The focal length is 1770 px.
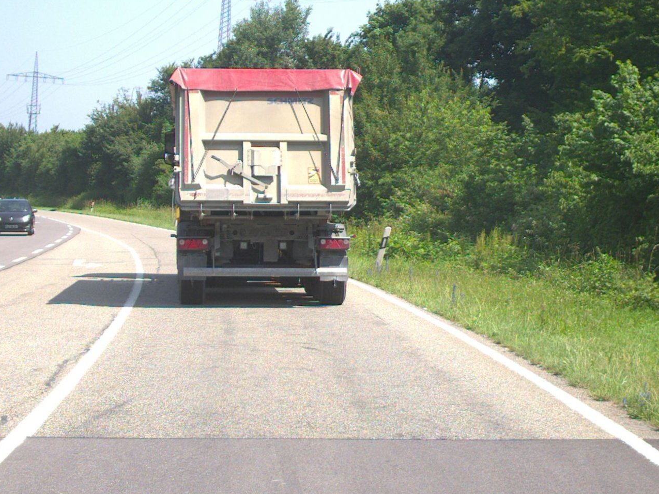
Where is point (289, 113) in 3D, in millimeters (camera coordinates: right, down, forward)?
(-553, -1835, 24440)

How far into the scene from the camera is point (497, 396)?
46.1 ft

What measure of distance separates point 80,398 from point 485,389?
3.35 meters

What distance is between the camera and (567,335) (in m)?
18.8

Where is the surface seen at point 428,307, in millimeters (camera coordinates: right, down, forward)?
(1396, 847, 24941)

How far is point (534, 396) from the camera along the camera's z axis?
14089 millimetres

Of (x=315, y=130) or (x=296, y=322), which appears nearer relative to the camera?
(x=296, y=322)

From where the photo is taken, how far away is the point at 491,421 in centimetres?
1246

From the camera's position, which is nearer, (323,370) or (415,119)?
(323,370)

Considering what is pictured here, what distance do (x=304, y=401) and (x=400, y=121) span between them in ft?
180

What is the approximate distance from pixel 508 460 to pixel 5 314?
1310cm

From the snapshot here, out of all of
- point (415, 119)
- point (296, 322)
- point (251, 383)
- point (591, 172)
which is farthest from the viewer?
point (415, 119)

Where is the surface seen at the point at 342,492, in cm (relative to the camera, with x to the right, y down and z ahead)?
(7, 128, 928)

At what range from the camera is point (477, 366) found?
16560 mm

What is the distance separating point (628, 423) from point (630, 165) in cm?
2165

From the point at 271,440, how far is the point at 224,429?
0.58 metres

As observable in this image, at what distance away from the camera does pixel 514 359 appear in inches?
680

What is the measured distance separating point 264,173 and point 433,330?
14.3 ft

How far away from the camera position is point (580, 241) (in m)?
38.6

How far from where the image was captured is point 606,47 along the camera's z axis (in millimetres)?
46207

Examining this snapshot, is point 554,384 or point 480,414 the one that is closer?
point 480,414

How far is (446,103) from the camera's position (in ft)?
210

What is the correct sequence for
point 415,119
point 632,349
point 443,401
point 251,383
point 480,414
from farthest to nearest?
1. point 415,119
2. point 632,349
3. point 251,383
4. point 443,401
5. point 480,414
